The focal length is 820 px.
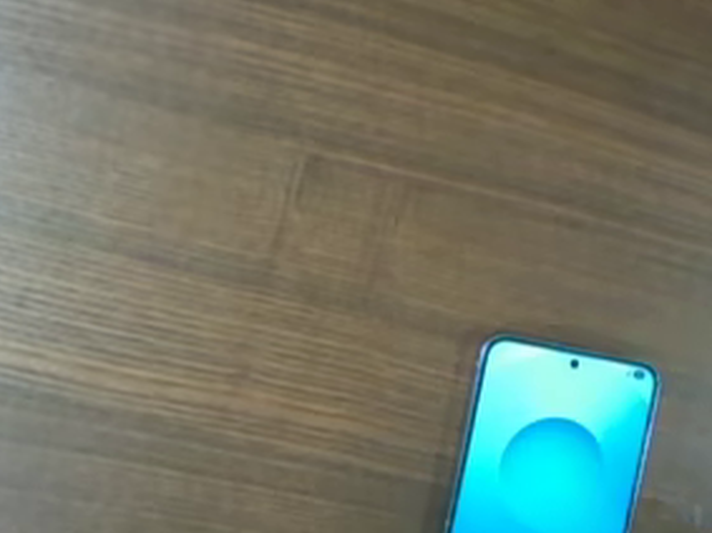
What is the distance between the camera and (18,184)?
278 mm

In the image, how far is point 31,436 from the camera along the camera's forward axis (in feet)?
0.91

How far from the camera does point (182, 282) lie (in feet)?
0.94

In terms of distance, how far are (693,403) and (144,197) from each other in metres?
0.22

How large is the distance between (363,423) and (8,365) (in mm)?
122

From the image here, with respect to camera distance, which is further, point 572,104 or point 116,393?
point 572,104

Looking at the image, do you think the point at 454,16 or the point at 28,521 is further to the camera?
the point at 454,16

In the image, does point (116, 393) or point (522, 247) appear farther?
point (522, 247)

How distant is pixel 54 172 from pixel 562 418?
0.20 metres

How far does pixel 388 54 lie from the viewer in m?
0.29

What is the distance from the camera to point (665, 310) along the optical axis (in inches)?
12.27

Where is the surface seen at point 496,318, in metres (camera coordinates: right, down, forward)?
(0.053, 0.019, 0.302)

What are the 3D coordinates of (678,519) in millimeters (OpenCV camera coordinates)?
(128, 100, 313)

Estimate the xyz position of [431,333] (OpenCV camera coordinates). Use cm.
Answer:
(2.8, 2.5, 29.8)

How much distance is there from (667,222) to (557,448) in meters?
0.10

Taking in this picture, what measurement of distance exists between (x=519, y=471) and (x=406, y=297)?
0.250 feet

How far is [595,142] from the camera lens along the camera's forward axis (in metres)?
0.31

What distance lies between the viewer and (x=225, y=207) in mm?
288

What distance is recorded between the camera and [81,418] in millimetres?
281

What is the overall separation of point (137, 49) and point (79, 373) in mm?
112

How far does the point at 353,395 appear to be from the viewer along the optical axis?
29.4 cm
